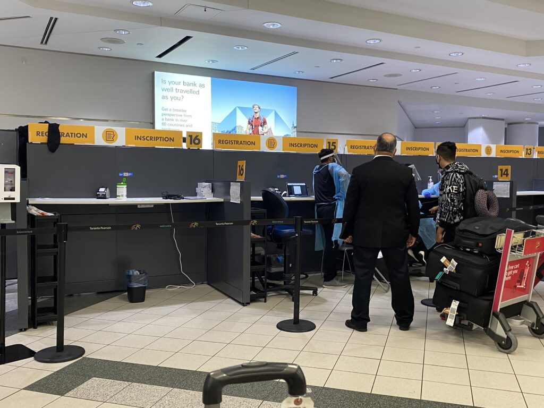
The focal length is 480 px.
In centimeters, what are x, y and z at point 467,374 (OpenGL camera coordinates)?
(118, -103, -289)

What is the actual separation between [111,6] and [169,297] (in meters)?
3.44

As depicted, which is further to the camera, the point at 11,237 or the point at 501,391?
the point at 11,237

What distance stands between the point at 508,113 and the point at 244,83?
793 centimetres

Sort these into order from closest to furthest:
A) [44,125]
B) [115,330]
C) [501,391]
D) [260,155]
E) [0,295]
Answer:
[501,391] → [0,295] → [115,330] → [44,125] → [260,155]

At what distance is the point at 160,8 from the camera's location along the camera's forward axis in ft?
18.3

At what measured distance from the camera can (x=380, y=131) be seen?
9.95 meters

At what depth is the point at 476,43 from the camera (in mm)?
7184

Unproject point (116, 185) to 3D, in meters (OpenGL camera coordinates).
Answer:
(-1.60, 0.19, -4.93)

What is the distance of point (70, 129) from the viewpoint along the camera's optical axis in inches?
187

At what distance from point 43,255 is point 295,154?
3264 millimetres

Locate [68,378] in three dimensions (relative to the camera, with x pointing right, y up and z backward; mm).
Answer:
(-1192, -1021, -2797)

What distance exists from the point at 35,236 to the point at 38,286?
40 centimetres

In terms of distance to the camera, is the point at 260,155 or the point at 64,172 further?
the point at 260,155

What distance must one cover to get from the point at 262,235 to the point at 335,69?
4.41 meters

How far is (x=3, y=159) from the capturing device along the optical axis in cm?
498

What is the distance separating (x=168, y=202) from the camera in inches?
183

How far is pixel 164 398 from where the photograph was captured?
8.32 ft

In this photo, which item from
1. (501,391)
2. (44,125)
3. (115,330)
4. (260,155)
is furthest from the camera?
(260,155)

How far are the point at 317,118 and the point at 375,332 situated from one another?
6.18 meters

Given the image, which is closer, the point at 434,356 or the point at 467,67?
the point at 434,356

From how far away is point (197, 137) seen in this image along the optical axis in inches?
210

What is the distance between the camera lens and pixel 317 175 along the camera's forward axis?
5.30 metres
